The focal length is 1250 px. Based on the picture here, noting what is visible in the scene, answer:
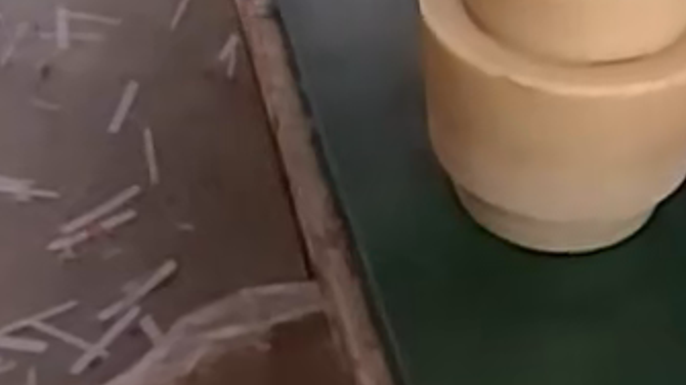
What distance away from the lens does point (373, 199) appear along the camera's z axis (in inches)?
21.00

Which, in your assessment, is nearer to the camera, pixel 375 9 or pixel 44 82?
pixel 375 9

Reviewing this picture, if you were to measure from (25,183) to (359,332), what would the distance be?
136.9 cm

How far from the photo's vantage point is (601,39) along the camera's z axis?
1.371ft

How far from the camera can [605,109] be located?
0.416 m

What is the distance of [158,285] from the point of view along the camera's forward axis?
1.611 m

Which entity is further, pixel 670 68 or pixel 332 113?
pixel 332 113

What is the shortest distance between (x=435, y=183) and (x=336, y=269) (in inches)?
2.31

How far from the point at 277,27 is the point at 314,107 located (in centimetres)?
6.5

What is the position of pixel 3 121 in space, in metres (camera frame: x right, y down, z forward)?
(-0.489, -0.104, 1.882)

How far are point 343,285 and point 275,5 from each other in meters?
0.199

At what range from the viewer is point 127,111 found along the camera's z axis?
1863mm

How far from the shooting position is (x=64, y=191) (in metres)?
1.777

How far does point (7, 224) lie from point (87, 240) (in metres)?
0.118

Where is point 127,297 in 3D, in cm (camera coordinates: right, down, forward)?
(-26.3, 12.9, 159.8)

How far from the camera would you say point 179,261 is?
163.4 centimetres

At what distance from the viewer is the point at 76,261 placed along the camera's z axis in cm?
165.9

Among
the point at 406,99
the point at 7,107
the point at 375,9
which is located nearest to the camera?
the point at 406,99

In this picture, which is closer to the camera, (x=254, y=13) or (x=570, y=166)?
(x=570, y=166)

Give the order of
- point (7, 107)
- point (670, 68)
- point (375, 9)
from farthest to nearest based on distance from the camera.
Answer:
point (7, 107), point (375, 9), point (670, 68)

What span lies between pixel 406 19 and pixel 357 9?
3.4 cm

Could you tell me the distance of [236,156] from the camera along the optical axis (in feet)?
6.613

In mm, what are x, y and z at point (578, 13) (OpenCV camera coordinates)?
(79, -60, 414)
